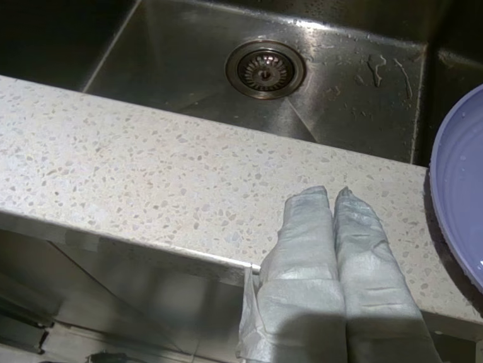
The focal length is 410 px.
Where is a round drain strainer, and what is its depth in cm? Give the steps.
Location: (264, 64)
Edge pixels: (226, 69), (304, 69)
Size in pixels = 304 - 226 = 78 px
Real size ≈ 11.2 cm
Distance from the camera = focal length · real size / size in pixels = 410 · 11.2 / 78 = 58.9 cm
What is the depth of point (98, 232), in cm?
24.0
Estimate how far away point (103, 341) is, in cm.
102.6
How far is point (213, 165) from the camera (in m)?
0.261
